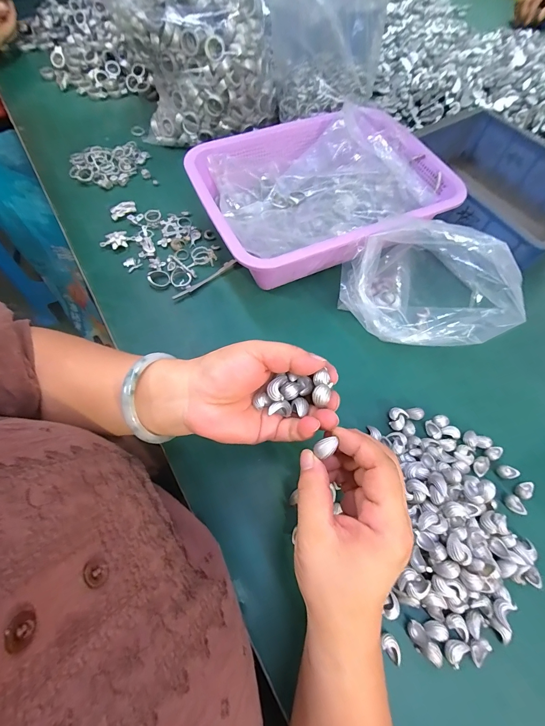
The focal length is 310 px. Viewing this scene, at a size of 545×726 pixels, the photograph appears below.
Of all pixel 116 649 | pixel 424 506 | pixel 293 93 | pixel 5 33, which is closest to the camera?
pixel 116 649

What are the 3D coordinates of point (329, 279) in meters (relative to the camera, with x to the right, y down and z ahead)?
(0.076, -0.111, 0.416)

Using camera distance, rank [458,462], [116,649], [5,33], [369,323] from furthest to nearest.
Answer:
[5,33] > [369,323] > [458,462] > [116,649]

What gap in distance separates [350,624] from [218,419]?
139mm

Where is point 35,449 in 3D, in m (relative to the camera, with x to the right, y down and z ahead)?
(-0.134, 0.049, 0.177)

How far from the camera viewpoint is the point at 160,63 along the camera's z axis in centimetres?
44.7

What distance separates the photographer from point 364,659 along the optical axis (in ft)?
0.57

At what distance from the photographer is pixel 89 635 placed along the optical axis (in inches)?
5.64

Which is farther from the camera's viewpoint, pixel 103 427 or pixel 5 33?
pixel 5 33

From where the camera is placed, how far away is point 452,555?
0.25 meters

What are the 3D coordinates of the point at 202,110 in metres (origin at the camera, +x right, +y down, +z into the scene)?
(-0.106, -0.380, 0.474)

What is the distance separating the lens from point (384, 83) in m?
0.62

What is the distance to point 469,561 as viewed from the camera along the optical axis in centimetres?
24.9

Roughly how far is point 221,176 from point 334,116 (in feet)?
0.60

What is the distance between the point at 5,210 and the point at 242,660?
86.1 centimetres

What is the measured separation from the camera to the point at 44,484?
16.3cm

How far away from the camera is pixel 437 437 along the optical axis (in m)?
0.32

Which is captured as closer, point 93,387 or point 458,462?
point 93,387

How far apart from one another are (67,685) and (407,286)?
44.1cm

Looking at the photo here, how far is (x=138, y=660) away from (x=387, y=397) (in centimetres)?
29.1

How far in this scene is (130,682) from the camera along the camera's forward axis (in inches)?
5.51

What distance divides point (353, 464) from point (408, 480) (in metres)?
0.09
